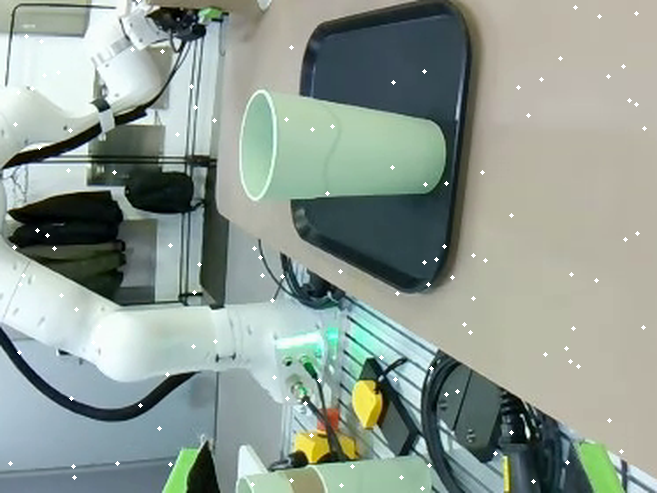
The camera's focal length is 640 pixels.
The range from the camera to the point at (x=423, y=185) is 53.9cm.
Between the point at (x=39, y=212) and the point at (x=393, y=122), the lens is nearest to the point at (x=393, y=122).
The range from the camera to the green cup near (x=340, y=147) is 48.0cm.
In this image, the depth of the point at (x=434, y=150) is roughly 52.7cm.
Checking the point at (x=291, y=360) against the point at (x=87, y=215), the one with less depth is the point at (x=291, y=360).
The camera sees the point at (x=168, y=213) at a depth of 461.5cm.
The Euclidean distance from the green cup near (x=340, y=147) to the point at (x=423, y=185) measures 9.6cm.
